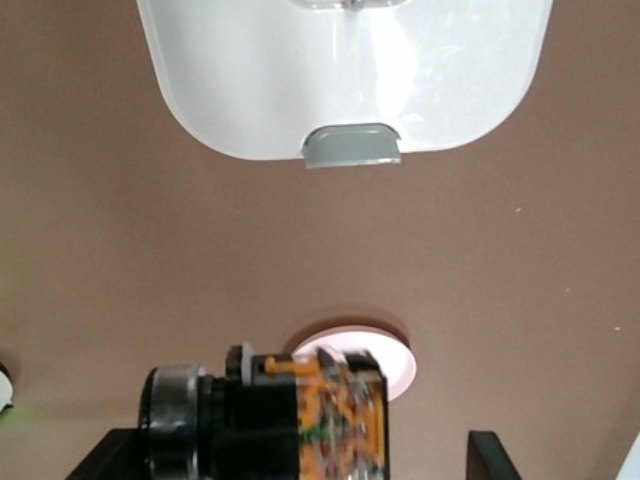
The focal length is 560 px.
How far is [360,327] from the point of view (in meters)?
0.710

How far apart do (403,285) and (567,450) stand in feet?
1.845

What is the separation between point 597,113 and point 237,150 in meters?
0.372

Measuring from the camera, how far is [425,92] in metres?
0.345

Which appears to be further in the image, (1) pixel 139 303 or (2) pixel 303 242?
(1) pixel 139 303

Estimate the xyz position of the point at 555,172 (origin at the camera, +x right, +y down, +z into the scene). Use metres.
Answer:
(0.248, -0.071, 0.576)

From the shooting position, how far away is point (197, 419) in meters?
0.151

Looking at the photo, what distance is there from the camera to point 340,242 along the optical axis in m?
0.625

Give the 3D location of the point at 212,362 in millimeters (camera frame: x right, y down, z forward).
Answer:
(-146, 166, 751)

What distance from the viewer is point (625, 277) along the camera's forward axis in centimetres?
68.7

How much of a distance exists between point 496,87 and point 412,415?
25.20 inches

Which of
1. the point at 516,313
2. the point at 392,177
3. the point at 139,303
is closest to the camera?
the point at 392,177

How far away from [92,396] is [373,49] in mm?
671

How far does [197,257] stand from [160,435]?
491 mm

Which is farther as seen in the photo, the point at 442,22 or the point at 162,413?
the point at 442,22

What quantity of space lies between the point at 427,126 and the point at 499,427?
709 millimetres

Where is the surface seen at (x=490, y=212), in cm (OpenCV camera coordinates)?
(18.9, -3.1, 60.8)

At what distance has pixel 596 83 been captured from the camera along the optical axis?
20.15 inches

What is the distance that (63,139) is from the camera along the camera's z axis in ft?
1.723

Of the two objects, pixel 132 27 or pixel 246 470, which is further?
pixel 132 27

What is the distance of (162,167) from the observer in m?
0.551

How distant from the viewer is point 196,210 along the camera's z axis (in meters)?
0.587

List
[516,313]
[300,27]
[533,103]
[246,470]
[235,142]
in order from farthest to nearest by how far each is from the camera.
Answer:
[516,313] → [533,103] → [235,142] → [300,27] → [246,470]
